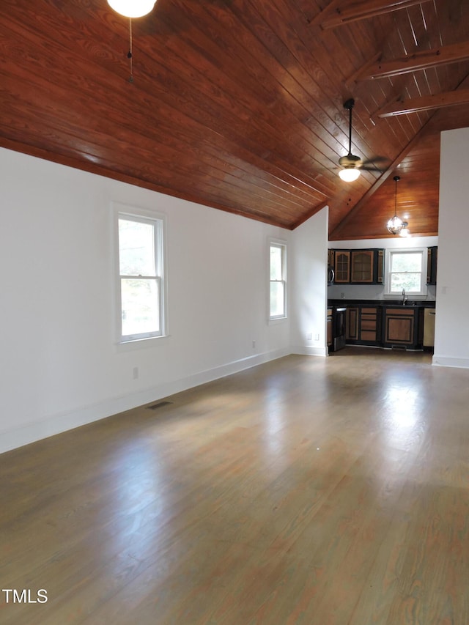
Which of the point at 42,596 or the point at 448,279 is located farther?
the point at 448,279

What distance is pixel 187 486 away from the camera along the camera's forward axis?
270 centimetres

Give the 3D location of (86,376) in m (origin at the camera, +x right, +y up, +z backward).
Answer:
(-1.37, -0.59, -3.91)

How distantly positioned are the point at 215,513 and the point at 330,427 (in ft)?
5.72

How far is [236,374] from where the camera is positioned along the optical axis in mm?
6141

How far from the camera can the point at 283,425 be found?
12.7 feet

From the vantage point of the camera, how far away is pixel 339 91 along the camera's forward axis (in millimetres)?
4652

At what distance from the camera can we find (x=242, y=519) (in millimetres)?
2328

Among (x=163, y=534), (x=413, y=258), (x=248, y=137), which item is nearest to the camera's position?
(x=163, y=534)

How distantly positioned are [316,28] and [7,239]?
3099mm

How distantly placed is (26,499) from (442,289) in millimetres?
6367

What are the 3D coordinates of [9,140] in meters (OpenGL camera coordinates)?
(-1.69, 1.29, -3.17)

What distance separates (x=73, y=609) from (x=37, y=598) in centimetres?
19

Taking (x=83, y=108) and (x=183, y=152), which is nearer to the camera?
(x=83, y=108)

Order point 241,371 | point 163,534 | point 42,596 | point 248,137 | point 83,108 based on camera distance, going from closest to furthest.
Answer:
1. point 42,596
2. point 163,534
3. point 83,108
4. point 248,137
5. point 241,371

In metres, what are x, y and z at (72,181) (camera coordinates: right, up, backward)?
(-1.42, 1.15, -3.70)

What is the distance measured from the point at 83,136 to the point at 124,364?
2152 millimetres

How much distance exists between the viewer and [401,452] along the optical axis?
324cm

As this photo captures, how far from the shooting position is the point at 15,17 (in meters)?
2.34

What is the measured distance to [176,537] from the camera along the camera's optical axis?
2.15 meters

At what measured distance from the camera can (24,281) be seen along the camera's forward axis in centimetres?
334

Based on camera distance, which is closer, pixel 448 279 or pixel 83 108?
pixel 83 108

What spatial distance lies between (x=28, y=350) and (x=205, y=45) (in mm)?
2721
